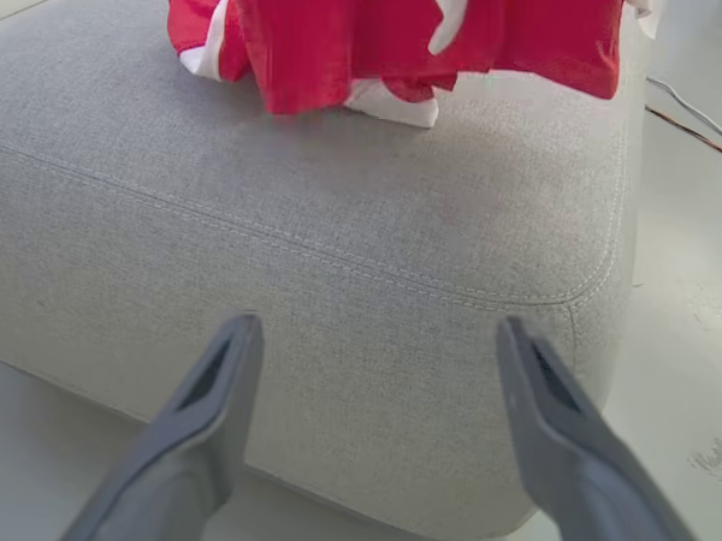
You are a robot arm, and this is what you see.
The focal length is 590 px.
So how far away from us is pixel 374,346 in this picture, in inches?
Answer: It's 13.1 inches away.
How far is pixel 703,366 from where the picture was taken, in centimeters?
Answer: 73.1 centimeters, roughly.
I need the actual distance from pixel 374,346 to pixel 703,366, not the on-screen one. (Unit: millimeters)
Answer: About 588 millimeters.
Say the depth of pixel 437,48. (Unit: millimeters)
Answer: 312 millimeters from the camera.
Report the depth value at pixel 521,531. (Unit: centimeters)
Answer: Roughly 55.0 centimeters.
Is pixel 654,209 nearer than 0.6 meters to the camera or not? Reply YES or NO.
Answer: NO.
